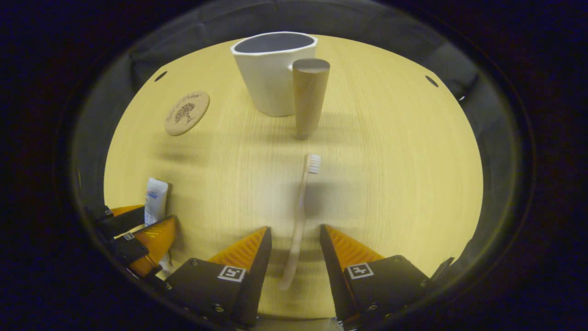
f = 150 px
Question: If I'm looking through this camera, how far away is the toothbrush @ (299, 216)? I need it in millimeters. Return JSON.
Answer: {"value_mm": 143}

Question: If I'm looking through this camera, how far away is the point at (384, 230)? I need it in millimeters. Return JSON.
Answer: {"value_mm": 138}

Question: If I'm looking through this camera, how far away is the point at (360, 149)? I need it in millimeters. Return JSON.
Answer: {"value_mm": 159}

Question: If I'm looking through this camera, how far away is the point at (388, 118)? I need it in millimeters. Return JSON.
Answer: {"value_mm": 169}

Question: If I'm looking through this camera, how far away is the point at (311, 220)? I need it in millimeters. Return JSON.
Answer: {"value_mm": 144}

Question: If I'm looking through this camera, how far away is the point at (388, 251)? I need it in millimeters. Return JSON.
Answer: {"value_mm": 131}

